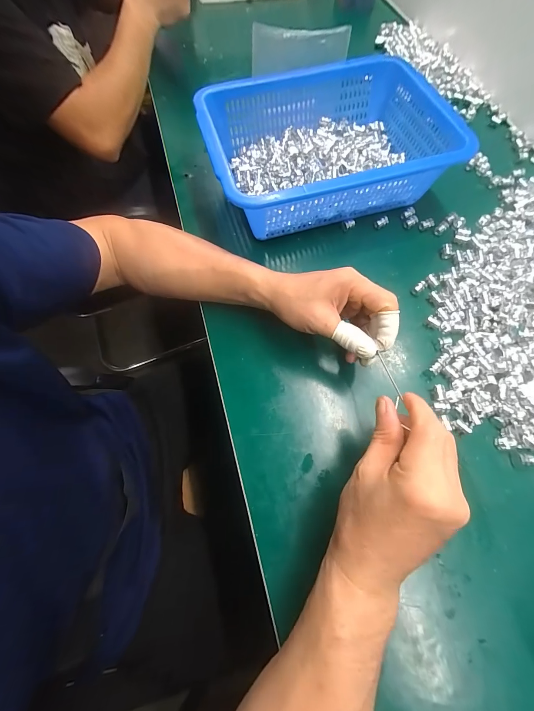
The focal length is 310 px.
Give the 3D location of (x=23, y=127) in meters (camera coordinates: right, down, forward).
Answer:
(-0.409, -0.384, 0.520)

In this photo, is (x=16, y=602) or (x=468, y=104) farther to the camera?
(x=468, y=104)

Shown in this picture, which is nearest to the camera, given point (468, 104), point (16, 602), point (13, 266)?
point (16, 602)

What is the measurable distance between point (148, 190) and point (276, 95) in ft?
1.211

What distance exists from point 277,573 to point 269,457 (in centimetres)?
9.6

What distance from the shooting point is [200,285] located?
0.348m

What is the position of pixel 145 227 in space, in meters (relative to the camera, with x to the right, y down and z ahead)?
(-0.139, -0.147, 0.354)

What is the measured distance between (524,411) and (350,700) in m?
0.281

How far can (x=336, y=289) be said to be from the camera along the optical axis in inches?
11.02

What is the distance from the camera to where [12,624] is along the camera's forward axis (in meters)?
0.218

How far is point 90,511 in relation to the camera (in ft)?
1.127

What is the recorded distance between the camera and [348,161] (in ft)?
1.369

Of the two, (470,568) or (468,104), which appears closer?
(470,568)

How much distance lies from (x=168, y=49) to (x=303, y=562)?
0.901 metres

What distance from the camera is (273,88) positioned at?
41.0 centimetres

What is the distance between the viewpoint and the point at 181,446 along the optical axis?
1.812ft

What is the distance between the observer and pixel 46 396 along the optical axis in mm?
304

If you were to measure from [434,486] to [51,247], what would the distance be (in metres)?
0.374

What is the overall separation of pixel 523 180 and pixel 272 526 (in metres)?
0.581

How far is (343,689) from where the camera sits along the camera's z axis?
0.191 meters

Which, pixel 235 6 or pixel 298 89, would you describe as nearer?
pixel 298 89

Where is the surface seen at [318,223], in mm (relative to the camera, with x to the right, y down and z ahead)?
(69, -176, 405)

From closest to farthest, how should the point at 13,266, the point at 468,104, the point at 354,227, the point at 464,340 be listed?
the point at 13,266, the point at 464,340, the point at 354,227, the point at 468,104
